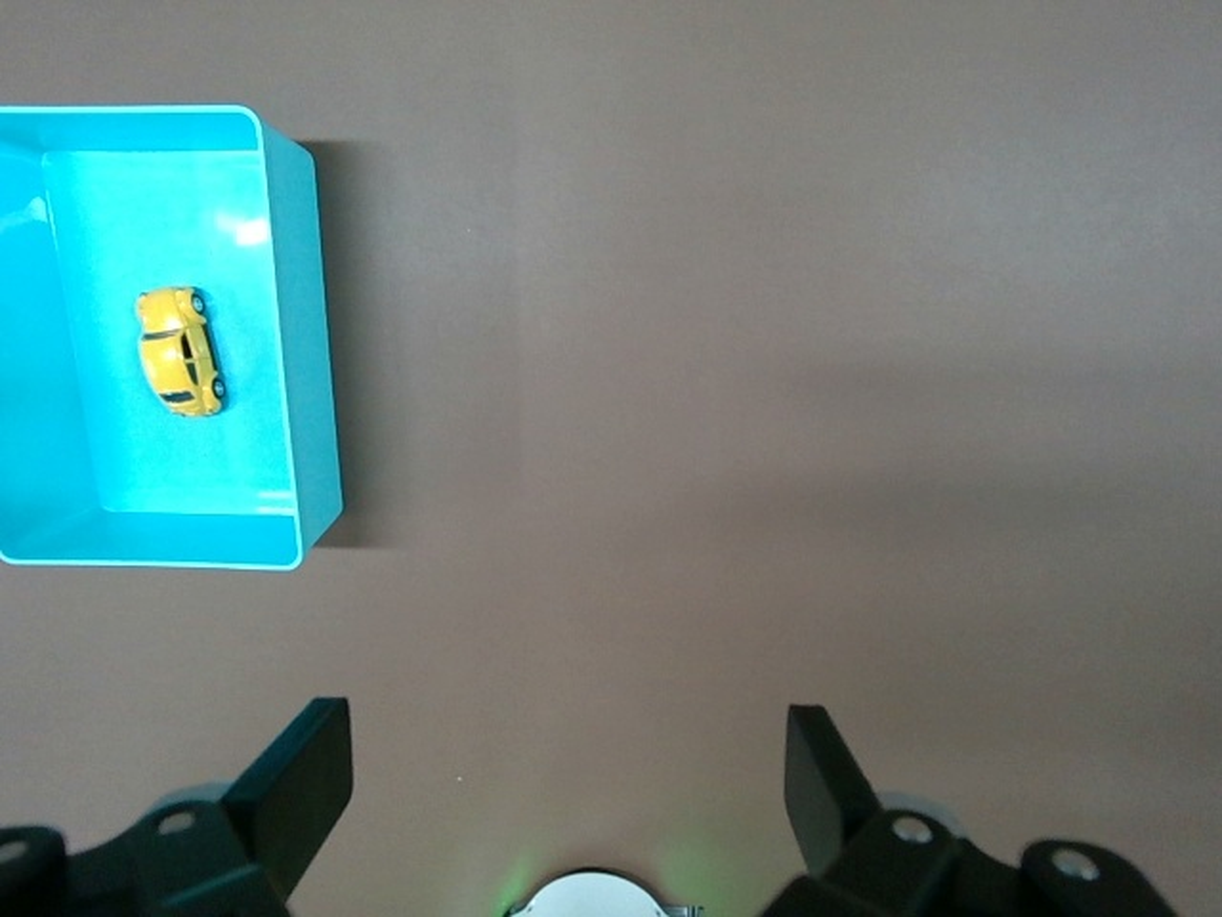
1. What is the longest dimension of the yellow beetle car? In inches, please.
4.0 inches
